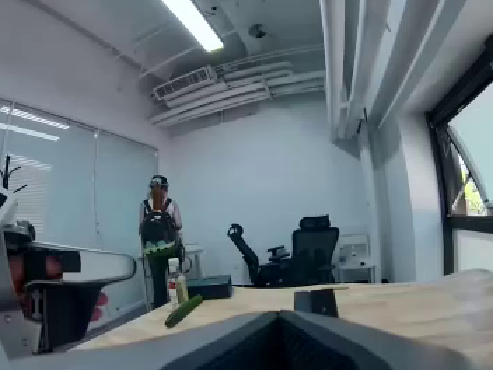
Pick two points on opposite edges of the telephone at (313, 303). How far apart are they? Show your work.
Physical size ≈ 11.0 cm
Endpoints: (294, 303), (335, 303)
Size in the image = 335 − 294 = 41 px
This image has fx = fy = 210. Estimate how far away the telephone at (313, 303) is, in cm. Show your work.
Distance = focal length × physical size ÷ size in the image = 210 × 11.0 ÷ 41 = 56.3 cm
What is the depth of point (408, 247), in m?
1.603
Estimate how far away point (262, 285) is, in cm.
217.0
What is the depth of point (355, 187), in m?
2.561
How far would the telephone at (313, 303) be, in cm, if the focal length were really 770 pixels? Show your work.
Distance = focal length × physical size ÷ size in the image = 770 × 11.0 ÷ 41 = 206.6 cm
